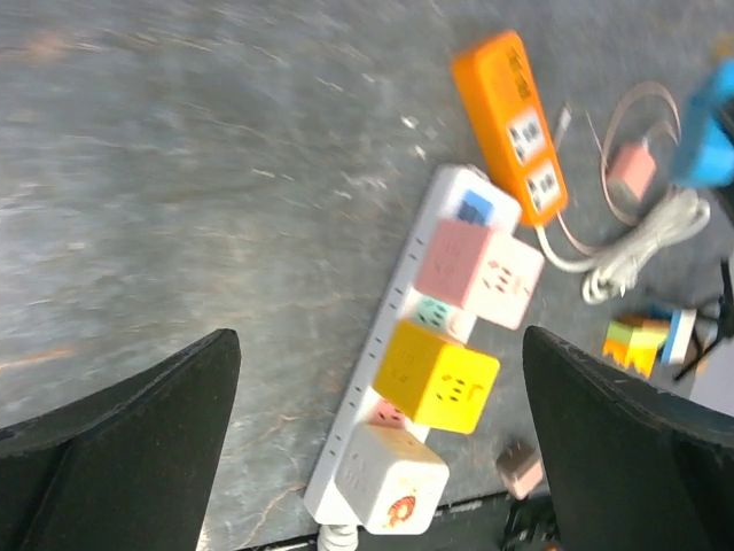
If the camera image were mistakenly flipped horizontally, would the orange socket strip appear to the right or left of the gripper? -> left
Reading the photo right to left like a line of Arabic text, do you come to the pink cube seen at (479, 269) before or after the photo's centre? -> before
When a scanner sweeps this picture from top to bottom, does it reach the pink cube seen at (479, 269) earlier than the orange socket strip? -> no
